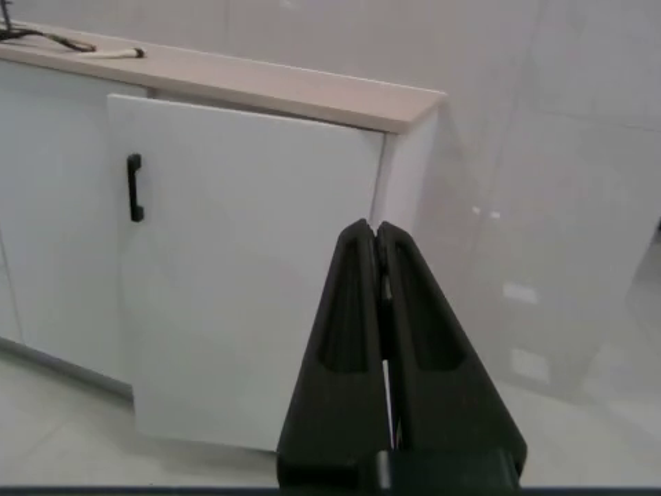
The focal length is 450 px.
Query: camera to the spot at pixel (280, 48) longer than camera to the spot at pixel (276, 310)? Answer yes or no.
Result: yes
Query: In terms of depth, which comes first from the camera: the spot at pixel (182, 25) or the spot at pixel (616, 24)? Use a full sentence.
Result: Weighing the spot at pixel (182, 25) against the spot at pixel (616, 24) for camera distance, the nearer is the spot at pixel (616, 24).
Query: Is the spot at pixel (635, 357) nearer than 0.67 m to the camera or not? Answer yes or no.
Result: no
Query: In this picture, how far from the camera is the spot at pixel (475, 314)? Use a full sentence.
Result: From where the picture was taken, the spot at pixel (475, 314) is about 1.35 m away.
Query: From the spot at pixel (635, 357), how far is the spot at pixel (182, 25)? Use a full sentence.
Result: The real-world distance between the spot at pixel (635, 357) and the spot at pixel (182, 25) is approximately 1.69 m.
Query: Camera-to-spot at pixel (114, 316) range? Use a full sentence.
Result: The range from the camera to the spot at pixel (114, 316) is 0.96 m.
